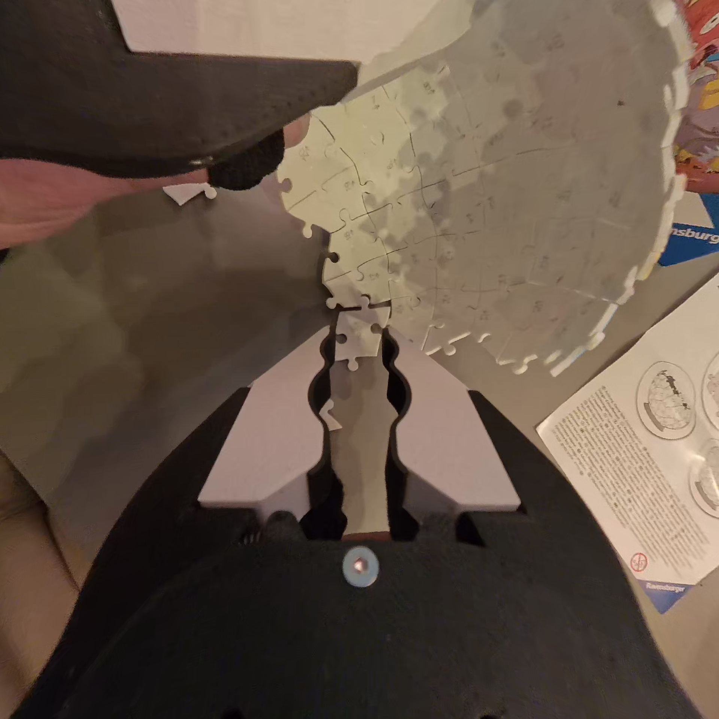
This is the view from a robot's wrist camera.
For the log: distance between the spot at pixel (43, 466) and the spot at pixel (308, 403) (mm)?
Around 143 millimeters.
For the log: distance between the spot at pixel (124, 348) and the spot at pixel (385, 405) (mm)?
Around 133 millimeters.
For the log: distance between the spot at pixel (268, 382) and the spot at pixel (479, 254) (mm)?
Around 105 millimeters.
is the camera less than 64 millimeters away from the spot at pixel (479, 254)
No.
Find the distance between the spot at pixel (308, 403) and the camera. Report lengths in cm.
Around 8.8 centimeters.
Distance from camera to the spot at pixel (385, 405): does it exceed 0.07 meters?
Yes.
